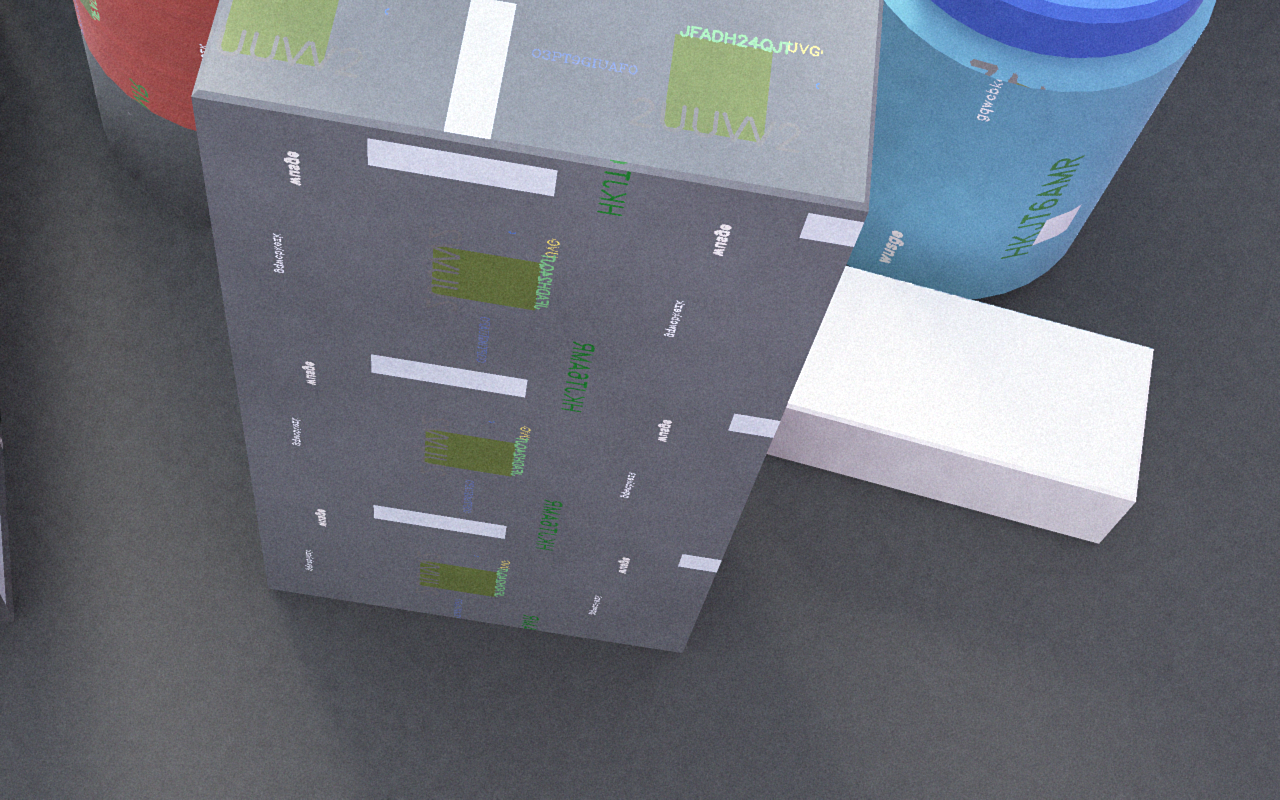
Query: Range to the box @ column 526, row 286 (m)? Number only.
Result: 0.275
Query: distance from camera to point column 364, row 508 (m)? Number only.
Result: 0.355
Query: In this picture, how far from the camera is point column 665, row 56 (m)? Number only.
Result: 0.255
